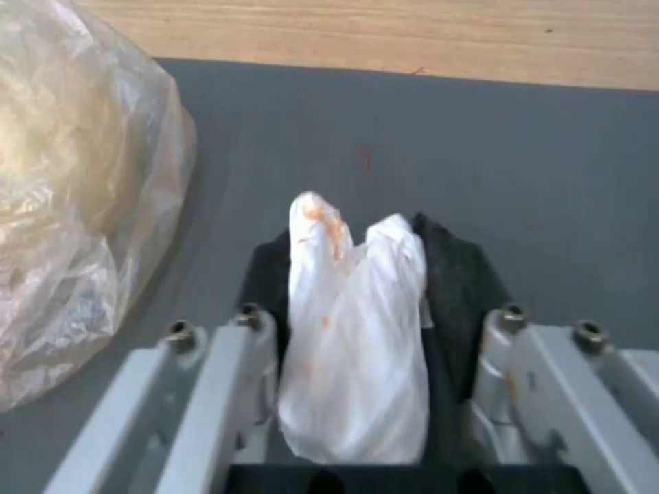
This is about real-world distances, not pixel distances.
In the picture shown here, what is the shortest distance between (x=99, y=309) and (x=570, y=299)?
0.490ft

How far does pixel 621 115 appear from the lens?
0.502 feet

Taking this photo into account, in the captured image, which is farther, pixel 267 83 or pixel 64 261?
pixel 267 83

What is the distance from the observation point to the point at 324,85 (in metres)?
0.158

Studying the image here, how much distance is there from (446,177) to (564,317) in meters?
0.055

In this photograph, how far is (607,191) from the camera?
0.132m

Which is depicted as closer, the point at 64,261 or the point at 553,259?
the point at 64,261

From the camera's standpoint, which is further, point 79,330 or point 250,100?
point 250,100

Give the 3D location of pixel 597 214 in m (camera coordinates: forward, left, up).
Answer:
(0.127, -0.101, 0.010)

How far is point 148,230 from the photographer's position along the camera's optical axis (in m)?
0.109

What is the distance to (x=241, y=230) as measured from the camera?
120 millimetres

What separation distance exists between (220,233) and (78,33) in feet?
0.200

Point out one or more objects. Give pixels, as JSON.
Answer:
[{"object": "small crumpled white tissue", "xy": [353, 330]}, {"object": "clear bag", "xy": [76, 185]}]

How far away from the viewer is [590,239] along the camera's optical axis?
0.121 m

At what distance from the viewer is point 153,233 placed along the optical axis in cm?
11.1

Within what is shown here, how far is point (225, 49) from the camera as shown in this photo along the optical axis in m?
0.171

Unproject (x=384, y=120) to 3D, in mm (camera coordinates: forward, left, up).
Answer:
(148, -23, 42)

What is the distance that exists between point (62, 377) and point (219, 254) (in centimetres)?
5.1
